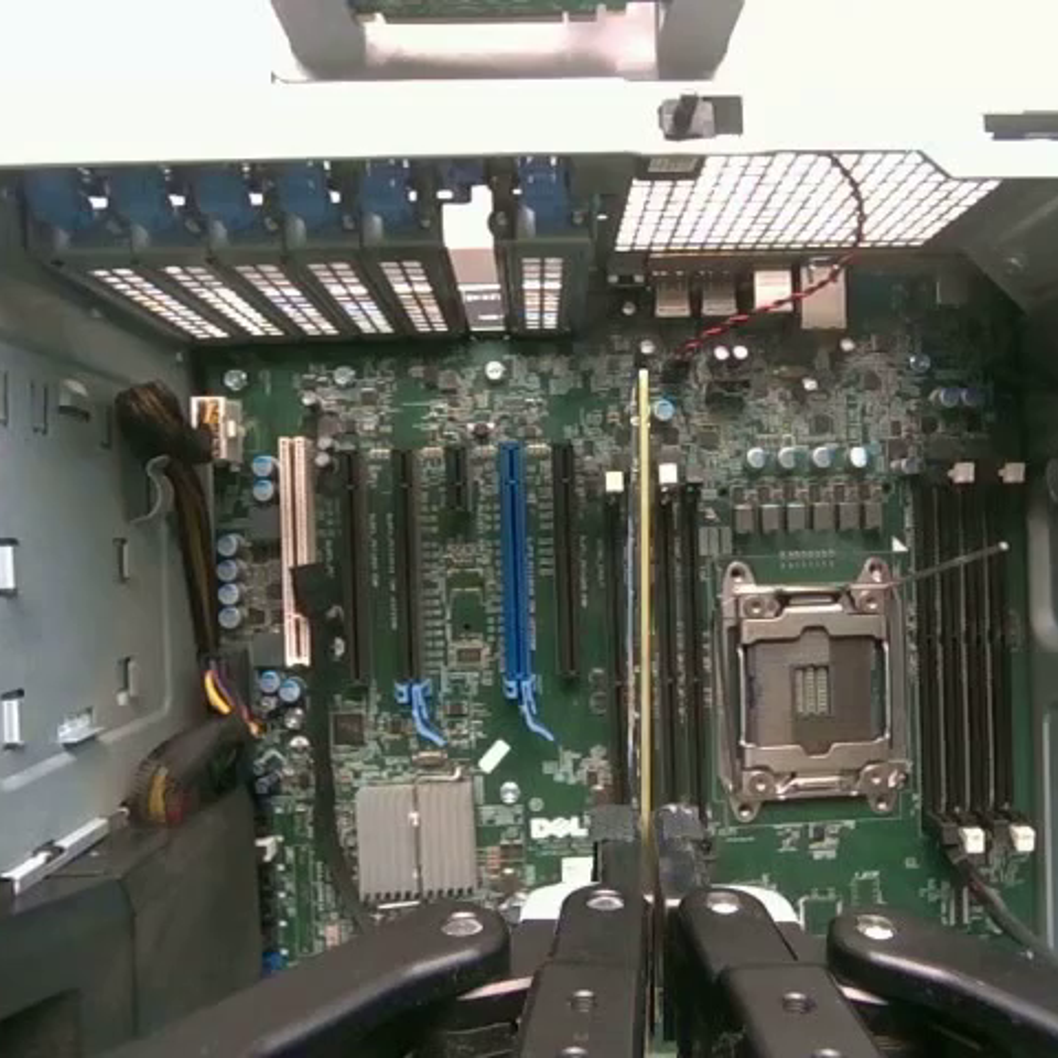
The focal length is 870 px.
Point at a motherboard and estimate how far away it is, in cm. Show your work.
Position in the image: (435, 519)
Edges: (230, 658), (1021, 590)
Span in the image = sqrt((1021 - 230)^2 + (658 - 590)^2) = 794 px
Actual span: about 31.2 cm
Distance = focal length * actual span / span in the image = 870 * 31.2 / 794 = 34.2 cm
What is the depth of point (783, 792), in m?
0.340
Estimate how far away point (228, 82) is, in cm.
35.2
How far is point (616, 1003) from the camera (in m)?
0.084
